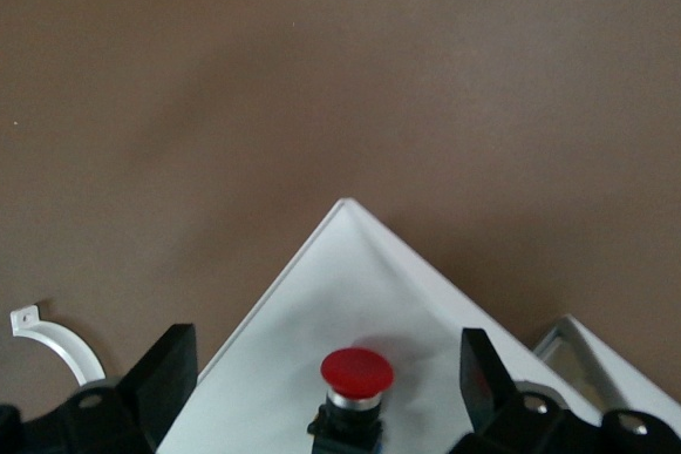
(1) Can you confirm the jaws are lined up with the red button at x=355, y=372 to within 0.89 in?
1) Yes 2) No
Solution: 2
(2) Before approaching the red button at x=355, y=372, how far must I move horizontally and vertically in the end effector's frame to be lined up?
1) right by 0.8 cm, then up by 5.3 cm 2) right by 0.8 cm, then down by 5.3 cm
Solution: 2
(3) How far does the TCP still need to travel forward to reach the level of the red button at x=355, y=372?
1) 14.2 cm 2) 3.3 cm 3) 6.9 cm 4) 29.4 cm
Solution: 3
